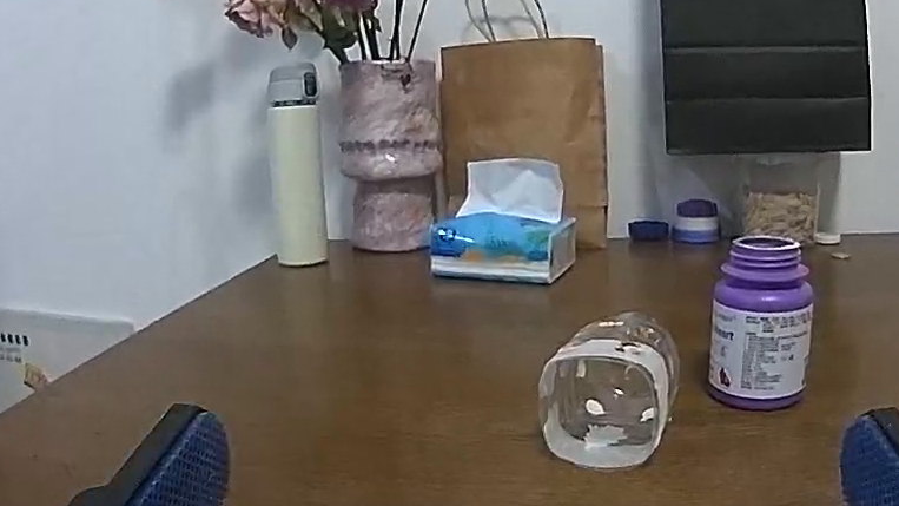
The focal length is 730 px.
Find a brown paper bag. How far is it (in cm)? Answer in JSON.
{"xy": [508, 96], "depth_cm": 91.2}
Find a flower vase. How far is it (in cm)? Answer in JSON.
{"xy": [390, 100], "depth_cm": 85.8}
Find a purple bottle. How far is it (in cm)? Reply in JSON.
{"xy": [762, 293], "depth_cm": 40.7}
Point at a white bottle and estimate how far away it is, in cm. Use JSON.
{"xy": [291, 85], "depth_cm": 79.3}
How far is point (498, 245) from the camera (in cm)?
73.4
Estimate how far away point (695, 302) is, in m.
0.659
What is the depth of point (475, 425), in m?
0.412
